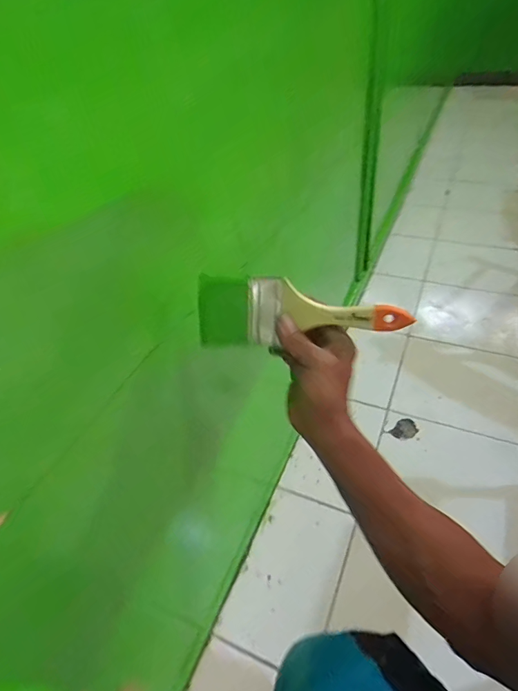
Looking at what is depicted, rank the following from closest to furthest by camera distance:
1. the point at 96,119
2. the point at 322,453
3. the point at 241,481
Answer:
the point at 322,453 < the point at 241,481 < the point at 96,119

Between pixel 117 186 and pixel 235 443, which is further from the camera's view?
pixel 117 186

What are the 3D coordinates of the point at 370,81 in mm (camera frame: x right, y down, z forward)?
(267, -633, 1003)

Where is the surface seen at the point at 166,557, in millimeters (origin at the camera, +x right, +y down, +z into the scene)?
(-180, 412, 812)

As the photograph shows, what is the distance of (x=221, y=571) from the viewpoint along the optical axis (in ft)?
2.669

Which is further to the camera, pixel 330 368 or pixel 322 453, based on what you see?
pixel 322 453

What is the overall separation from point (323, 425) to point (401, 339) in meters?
0.920

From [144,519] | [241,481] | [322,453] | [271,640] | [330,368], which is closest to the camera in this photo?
[330,368]

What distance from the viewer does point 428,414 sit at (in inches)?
42.67

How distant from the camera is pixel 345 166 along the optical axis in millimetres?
1164

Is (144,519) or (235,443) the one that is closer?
(144,519)

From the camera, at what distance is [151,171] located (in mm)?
1321

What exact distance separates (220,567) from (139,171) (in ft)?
3.734

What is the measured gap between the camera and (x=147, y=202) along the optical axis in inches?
53.37

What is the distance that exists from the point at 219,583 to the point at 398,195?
6.265 feet

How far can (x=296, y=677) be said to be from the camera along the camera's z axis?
381 mm

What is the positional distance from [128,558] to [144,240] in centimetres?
95.2

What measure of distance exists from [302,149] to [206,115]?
1.087ft

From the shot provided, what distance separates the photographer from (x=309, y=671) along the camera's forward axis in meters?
0.380

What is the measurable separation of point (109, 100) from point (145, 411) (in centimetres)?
88.1

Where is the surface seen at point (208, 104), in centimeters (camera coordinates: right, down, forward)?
(-15.6, -75.0, 130.4)

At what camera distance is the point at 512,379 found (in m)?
1.099

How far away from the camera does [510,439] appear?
1.006 meters
